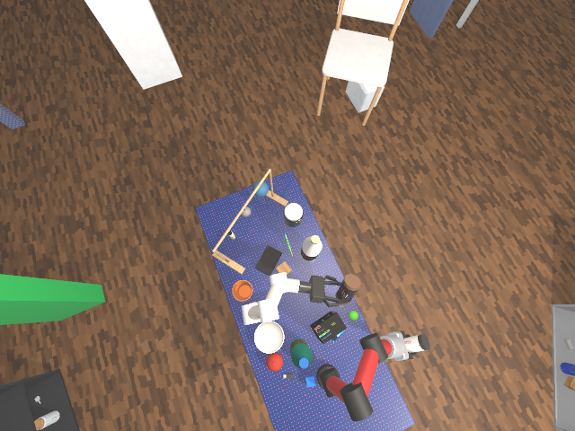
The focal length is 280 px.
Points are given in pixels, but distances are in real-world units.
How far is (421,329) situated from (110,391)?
78.71 inches

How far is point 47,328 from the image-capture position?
1.84 metres

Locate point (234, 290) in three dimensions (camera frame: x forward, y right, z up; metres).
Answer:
(1.170, -0.220, -0.309)

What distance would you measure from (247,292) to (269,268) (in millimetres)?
139

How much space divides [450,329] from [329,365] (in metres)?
1.17

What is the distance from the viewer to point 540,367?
1799 millimetres

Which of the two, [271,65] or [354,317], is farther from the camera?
[271,65]

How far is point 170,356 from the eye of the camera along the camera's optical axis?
70.87 inches

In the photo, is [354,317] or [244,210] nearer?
[244,210]

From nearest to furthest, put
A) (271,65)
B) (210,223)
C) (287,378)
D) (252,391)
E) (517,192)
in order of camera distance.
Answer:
1. (287,378)
2. (210,223)
3. (252,391)
4. (517,192)
5. (271,65)

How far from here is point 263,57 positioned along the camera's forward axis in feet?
8.29

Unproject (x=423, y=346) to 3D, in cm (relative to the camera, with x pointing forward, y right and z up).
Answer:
(103.2, 49.5, -47.5)

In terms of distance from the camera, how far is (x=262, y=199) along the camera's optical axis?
1.36 m

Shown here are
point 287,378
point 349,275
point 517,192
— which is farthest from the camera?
point 517,192

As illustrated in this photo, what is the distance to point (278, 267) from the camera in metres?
1.22

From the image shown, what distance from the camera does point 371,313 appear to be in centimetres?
188.7

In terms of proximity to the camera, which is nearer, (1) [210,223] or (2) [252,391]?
(1) [210,223]

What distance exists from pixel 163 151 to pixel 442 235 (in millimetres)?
2202

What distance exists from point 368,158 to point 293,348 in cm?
165.7

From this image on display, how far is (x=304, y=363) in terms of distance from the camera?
2.887 feet

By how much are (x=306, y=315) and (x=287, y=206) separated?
18.54 inches

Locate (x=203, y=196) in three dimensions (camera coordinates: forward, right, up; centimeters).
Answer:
(212.8, -63.0, 14.5)

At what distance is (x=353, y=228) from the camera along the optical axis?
6.765ft
